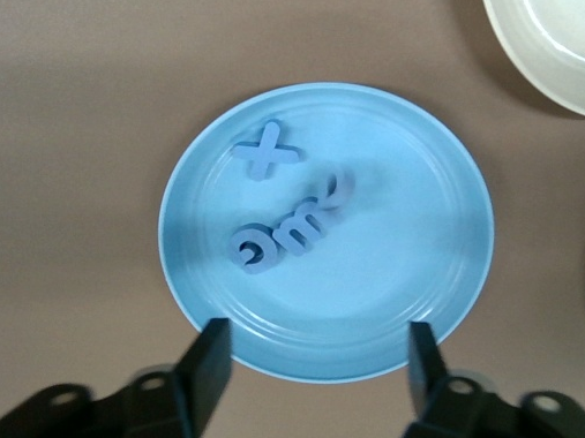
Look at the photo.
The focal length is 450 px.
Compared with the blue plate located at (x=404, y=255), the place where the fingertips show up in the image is lower.
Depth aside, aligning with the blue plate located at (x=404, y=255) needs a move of 4.7 cm to the right and 0.5 cm up.
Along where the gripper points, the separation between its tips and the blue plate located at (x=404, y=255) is 12.7 cm.
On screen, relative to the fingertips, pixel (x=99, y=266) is higher.
